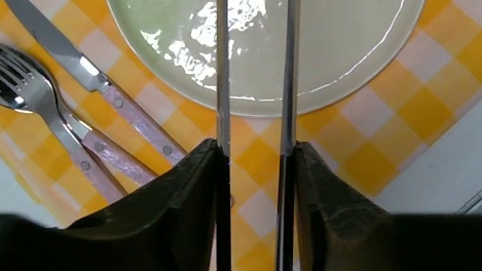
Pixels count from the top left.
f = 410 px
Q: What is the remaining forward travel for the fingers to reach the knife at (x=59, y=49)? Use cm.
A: About 12.0 cm.
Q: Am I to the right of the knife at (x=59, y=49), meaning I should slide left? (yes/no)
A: Yes.
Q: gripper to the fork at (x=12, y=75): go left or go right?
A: Left.
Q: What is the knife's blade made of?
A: The blade seems to be made of shiny metal.
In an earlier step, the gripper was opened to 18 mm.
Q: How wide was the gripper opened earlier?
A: 18 mm
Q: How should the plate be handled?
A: Grip the rim gently, keep it level
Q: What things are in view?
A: Plate, knife, fork, another utensil, checkered cloth, gripper fingers
